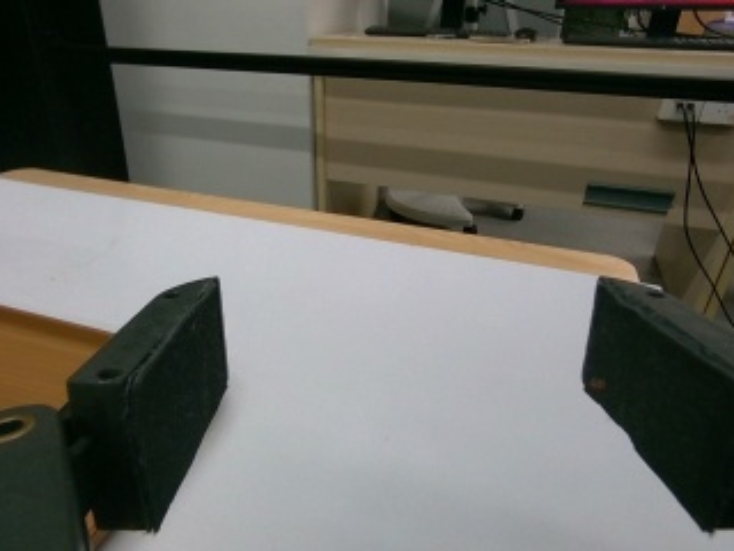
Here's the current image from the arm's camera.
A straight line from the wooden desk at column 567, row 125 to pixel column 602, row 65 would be 194 millimeters long.
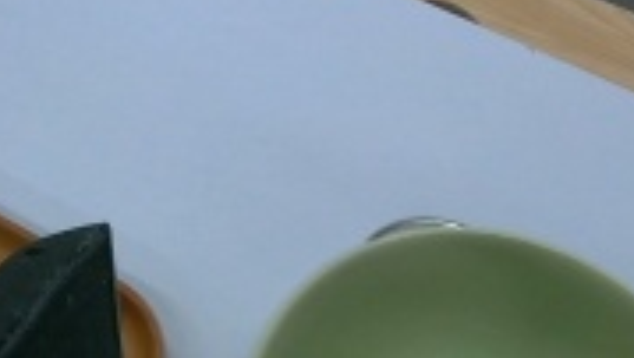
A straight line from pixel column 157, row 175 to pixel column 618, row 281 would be 172 millimeters long.
